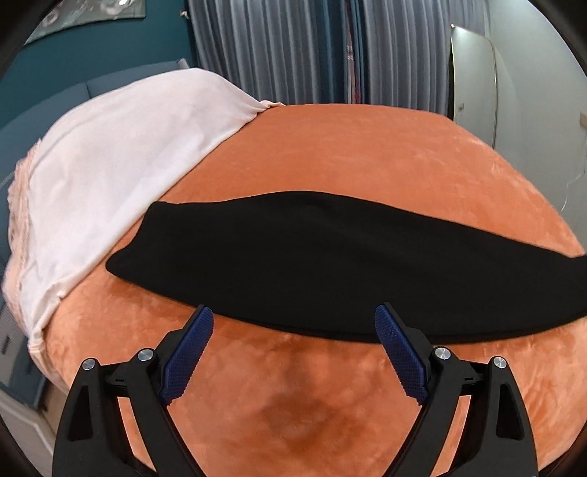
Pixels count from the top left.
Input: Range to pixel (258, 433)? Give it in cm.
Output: 13.0 centimetres
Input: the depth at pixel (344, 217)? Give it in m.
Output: 0.287 metres
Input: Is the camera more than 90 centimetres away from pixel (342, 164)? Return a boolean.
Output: false
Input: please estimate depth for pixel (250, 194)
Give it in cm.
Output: 41.0 centimetres
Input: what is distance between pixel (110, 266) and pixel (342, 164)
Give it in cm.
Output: 49.7 centimetres
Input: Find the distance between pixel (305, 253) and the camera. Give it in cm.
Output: 25.3 centimetres
